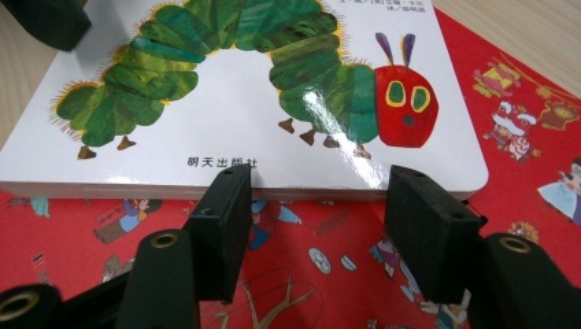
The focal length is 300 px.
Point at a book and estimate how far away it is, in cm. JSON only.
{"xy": [202, 92], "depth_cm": 11.3}
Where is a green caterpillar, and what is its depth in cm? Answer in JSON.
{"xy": [285, 29], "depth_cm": 13.8}
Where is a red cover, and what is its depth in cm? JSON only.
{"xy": [325, 278], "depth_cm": 10.1}
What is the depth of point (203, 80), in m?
0.117
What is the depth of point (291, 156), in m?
0.098
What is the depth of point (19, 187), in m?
0.095
